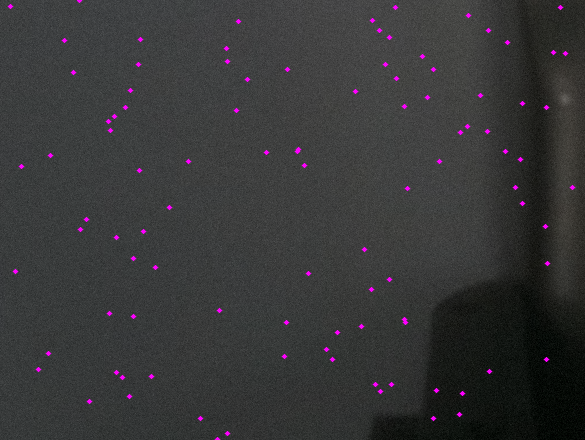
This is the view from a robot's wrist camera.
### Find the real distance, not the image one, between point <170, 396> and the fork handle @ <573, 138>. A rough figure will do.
Roughly 6 cm

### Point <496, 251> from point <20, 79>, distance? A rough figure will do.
Roughly 6 cm

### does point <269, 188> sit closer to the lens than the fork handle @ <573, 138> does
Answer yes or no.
No

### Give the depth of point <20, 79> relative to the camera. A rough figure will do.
Roughly 12 cm

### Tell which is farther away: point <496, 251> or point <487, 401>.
Point <496, 251>

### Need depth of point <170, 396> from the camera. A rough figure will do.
Roughly 12 cm

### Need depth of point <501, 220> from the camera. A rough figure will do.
Roughly 11 cm

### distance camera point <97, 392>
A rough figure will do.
Roughly 12 cm

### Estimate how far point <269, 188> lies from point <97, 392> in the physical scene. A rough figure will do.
Roughly 3 cm

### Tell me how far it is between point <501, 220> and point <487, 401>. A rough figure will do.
Roughly 4 cm

